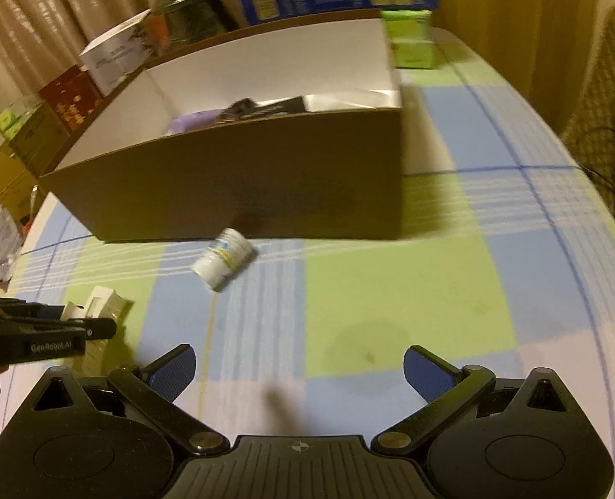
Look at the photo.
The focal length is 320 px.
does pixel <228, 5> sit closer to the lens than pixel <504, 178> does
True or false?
False

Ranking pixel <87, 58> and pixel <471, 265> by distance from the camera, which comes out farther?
Pixel <87, 58>

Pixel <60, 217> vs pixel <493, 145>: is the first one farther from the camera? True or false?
True

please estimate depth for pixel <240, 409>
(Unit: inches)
Approximately 7.6 inches

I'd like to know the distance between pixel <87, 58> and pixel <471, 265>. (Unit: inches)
Approximately 24.3 inches

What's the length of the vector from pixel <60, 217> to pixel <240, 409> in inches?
Approximately 16.8 inches

